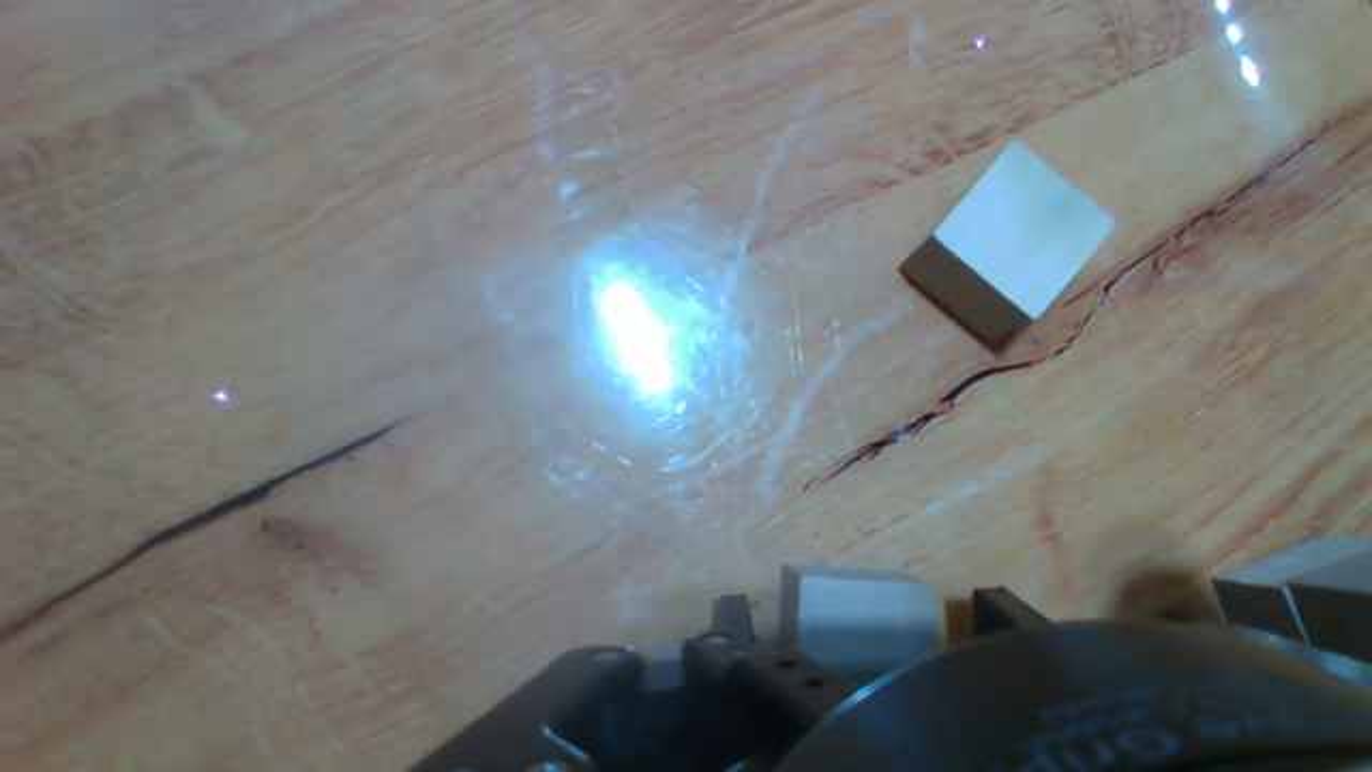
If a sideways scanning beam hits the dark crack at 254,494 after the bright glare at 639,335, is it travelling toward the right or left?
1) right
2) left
2
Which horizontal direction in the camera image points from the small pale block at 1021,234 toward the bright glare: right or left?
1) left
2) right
1
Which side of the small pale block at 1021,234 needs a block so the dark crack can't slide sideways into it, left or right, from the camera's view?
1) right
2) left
2
